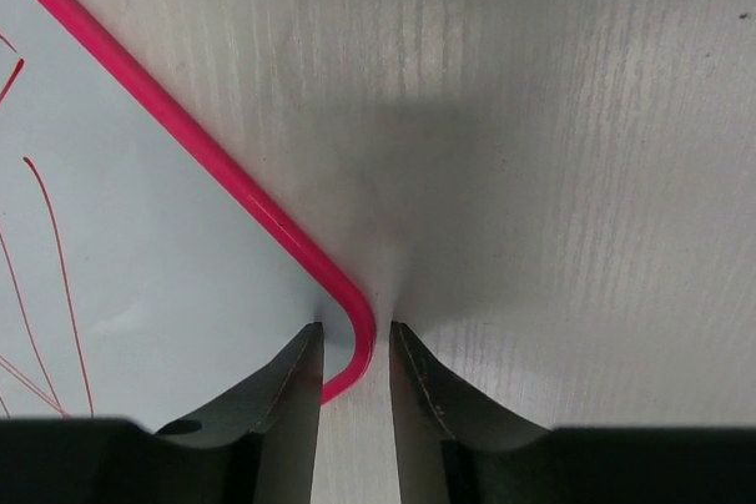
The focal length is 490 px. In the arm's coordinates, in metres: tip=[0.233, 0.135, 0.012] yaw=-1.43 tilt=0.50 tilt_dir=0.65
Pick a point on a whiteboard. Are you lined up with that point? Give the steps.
Whiteboard: pixel (125, 291)
Going straight down, the gripper lands at: (354, 335)
Offset right in the picture ≈ -0.083 m
Offset up in the picture ≈ 0.004 m
Picture right, in the arm's axes = (cos(yaw), sin(yaw)) = (cos(-1.43), sin(-1.43)) = (0.140, -0.990)
Picture up, in the arm's axes = (-sin(yaw), cos(yaw)) = (0.990, 0.140)
Move = offset right · picture right + offset up · picture up = -0.083 · (0.140, -0.990) + 0.004 · (0.990, 0.140) = (-0.008, 0.083) m
Goal = tip + move = (0.233, 0.135) + (-0.008, 0.083) = (0.225, 0.218) m
Length of the move = √((-0.008)² + 0.083²) = 0.083 m
Lined up (within 0.02 m)? 0.083 ≥ 0.02, so no
